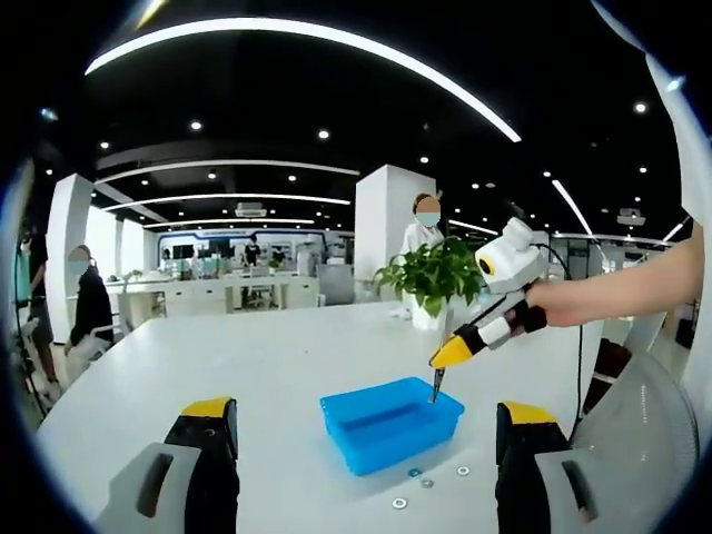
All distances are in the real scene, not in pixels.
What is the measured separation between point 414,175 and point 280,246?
3.11 metres

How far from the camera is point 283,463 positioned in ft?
0.73

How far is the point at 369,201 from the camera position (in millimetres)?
3389

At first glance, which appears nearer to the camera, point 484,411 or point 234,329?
point 484,411

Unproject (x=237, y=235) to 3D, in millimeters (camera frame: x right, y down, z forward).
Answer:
(-2887, -1207, 4498)

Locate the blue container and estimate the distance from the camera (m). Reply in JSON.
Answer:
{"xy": [389, 425], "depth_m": 0.314}

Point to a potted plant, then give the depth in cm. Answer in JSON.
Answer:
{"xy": [435, 274], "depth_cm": 70.7}

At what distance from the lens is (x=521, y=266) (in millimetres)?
222

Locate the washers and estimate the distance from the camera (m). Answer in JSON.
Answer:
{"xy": [413, 475], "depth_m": 0.213}

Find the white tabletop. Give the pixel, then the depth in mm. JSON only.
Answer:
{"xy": [256, 355], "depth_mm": 554}

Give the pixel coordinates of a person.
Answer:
[425,229]

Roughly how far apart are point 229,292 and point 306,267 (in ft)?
3.84

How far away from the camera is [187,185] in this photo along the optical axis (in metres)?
3.17

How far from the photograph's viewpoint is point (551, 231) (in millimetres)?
4629

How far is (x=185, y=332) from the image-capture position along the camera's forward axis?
0.66 metres

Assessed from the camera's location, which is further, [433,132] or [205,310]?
[433,132]

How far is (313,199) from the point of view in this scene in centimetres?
464.6

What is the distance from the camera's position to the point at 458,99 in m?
1.65

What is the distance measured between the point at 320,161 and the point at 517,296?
3739 mm

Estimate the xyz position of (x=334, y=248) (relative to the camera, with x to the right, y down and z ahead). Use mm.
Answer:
(-740, -893, 4980)

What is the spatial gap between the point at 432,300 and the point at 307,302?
7.365ft
